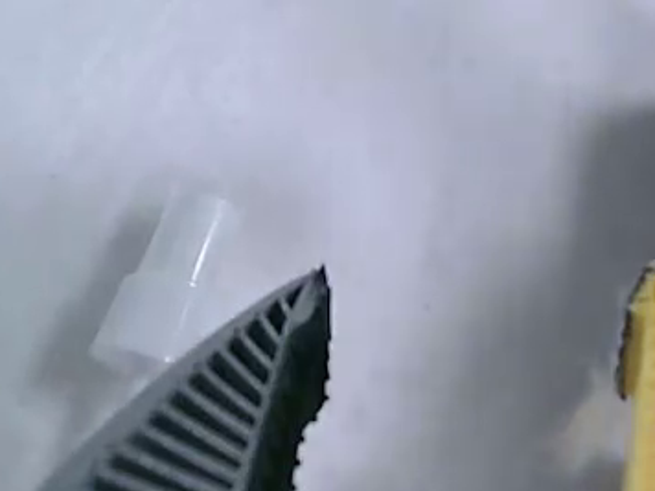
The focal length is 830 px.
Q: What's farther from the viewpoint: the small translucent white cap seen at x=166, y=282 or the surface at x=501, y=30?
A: the surface at x=501, y=30
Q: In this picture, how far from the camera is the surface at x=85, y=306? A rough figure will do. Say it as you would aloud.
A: one hundred ninety-one millimetres
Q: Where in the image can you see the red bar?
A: not visible
